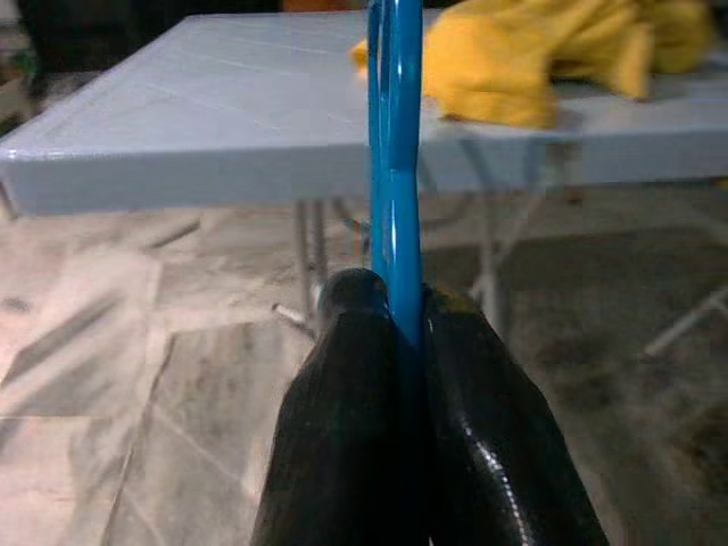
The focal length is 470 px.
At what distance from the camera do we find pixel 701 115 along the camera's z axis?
0.35 meters

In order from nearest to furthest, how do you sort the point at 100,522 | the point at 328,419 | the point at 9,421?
the point at 328,419 → the point at 100,522 → the point at 9,421

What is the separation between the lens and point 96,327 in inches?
48.51

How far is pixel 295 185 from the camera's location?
12.15 inches

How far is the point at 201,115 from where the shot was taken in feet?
1.17

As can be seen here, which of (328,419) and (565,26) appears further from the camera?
(565,26)

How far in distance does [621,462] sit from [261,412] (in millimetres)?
746

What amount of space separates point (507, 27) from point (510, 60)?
88mm

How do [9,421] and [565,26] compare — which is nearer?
[565,26]

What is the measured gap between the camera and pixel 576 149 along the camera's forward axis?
0.32m

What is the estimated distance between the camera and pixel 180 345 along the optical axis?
1.17 meters

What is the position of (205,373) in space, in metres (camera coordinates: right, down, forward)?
(-0.385, 0.244, 1.098)

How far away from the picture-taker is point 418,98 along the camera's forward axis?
0.280ft

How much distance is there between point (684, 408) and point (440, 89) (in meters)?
1.01

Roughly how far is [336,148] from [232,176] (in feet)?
0.23

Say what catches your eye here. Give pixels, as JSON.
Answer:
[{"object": "hanger", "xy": [395, 137]}]

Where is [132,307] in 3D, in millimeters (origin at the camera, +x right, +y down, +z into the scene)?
(-659, 101, 1291)

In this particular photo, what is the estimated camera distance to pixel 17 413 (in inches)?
40.16
